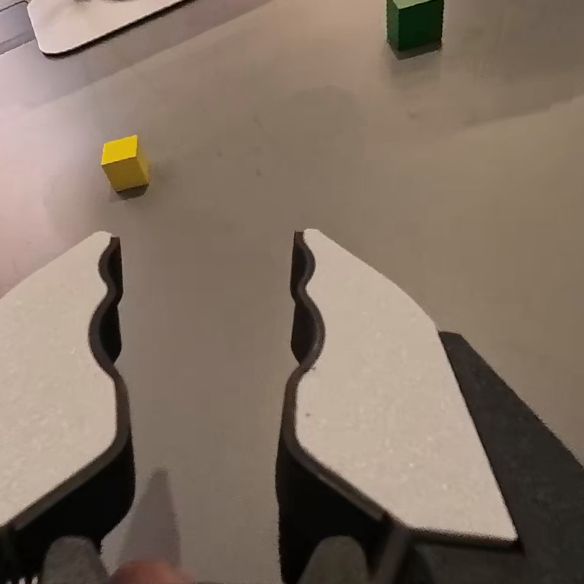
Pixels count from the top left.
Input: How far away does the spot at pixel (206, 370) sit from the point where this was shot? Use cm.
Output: 20.0 cm
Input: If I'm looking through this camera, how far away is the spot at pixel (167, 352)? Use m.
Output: 0.207 m
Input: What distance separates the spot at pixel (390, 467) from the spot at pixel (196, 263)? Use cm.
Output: 17.7 cm
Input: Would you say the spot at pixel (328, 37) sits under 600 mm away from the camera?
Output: yes
